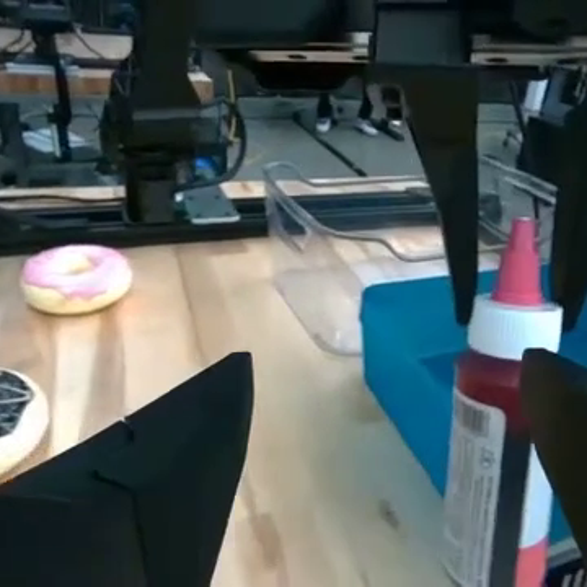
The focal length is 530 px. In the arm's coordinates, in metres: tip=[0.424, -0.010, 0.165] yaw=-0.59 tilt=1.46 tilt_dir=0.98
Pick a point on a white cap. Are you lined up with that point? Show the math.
White cap: pixel (509, 328)
Spot straight below the gripper: below the image
Error right in the image ≈ 0.035 m
Error up in the image ≈ 0.040 m
Image right, in the arm's axes = (cos(yaw), sin(yaw)) = (cos(-0.59), sin(-0.59)) = (0.831, -0.556)
Image up, in the arm's axes = (-sin(yaw), cos(yaw)) = (0.556, 0.831)
Move = error right × image right + error up × image up = 0.035 × (0.831, -0.556) + 0.040 × (0.556, 0.831) = (0.051, 0.014) m
Target = tip + move = (0.424, -0.010) + (0.051, 0.014) = (0.475, 0.004) m
Length of the move = √(0.051² + 0.014²) = 0.053 m
Lined up (within 0.02 m)? 0.053 ≥ 0.02, so no
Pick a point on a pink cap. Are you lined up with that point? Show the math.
Pink cap: pixel (517, 291)
Spot straight below the gripper: below the image
Error right in the image ≈ 0.038 m
Error up in the image ≈ 0.049 m
Image right, in the arm's axes = (cos(yaw), sin(yaw)) = (cos(-0.59), sin(-0.59)) = (0.831, -0.556)
Image up, in the arm's axes = (-sin(yaw), cos(yaw)) = (0.556, 0.831)
Move = error right × image right + error up × image up = 0.038 × (0.831, -0.556) + 0.049 × (0.556, 0.831) = (0.059, 0.020) m
Target = tip + move = (0.424, -0.010) + (0.059, 0.020) = (0.483, 0.010) m
Length of the move = √(0.059² + 0.020²) = 0.062 m
Lined up (within 0.02 m)? 0.062 ≥ 0.02, so no
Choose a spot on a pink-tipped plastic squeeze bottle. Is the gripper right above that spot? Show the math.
Pink-tipped plastic squeeze bottle: pixel (499, 489)
Spot straight below the gripper: below the image
Error right in the image ≈ 0.035 m
Error up in the image ≈ 0.023 m
Image right, in the arm's axes = (cos(yaw), sin(yaw)) = (cos(-0.59), sin(-0.59)) = (0.831, -0.556)
Image up, in the arm's axes = (-sin(yaw), cos(yaw)) = (0.556, 0.831)
Move = error right × image right + error up × image up = 0.035 × (0.831, -0.556) + 0.023 × (0.556, 0.831) = (0.042, 0.000) m
Target = tip + move = (0.424, -0.010) + (0.042, 0.000) = (0.466, -0.010) m
Length of the move = √(0.042² + 0.000²) = 0.042 m
Lined up (within 0.02 m)? 0.042 ≥ 0.02, so no
